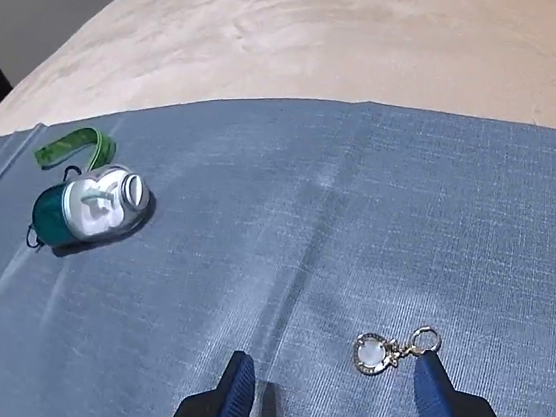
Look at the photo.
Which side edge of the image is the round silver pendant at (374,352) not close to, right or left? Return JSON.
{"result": "left"}
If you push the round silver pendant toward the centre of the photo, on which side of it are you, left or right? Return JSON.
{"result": "right"}
